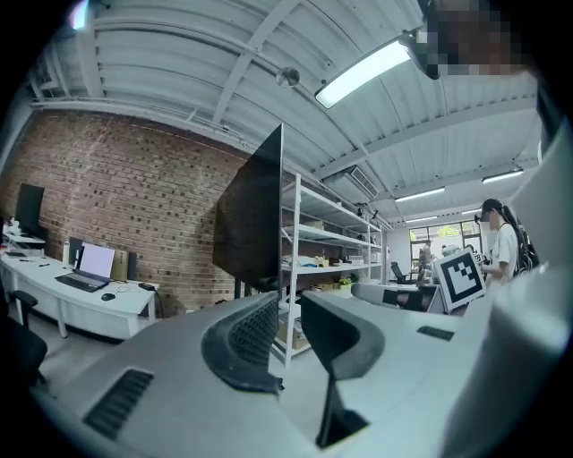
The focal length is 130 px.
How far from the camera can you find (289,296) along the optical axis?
114.3 cm

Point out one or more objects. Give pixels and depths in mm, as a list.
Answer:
- dark screen (254, 215): 604 mm

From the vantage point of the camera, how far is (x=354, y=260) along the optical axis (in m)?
2.111

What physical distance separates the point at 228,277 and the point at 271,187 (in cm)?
131.1

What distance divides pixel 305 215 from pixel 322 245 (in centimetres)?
69.6

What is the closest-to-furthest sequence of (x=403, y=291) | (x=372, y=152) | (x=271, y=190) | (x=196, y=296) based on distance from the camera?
1. (x=403, y=291)
2. (x=271, y=190)
3. (x=196, y=296)
4. (x=372, y=152)

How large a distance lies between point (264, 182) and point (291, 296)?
1.000m

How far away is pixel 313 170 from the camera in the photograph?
264.5cm

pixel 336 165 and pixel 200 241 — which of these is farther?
pixel 336 165

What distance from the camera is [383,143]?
61.42 inches

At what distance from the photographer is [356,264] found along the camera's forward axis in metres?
2.098

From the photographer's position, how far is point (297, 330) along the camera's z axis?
1.111 meters

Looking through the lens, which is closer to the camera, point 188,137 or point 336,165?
point 188,137

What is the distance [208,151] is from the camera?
142.1cm

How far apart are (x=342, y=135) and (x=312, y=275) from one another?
224.2cm

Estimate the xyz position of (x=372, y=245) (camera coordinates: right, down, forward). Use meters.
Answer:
(1.737, 0.373, 2.433)

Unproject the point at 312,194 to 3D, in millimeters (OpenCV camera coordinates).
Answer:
(301, -369, 1492)

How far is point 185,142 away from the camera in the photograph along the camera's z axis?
4.091ft
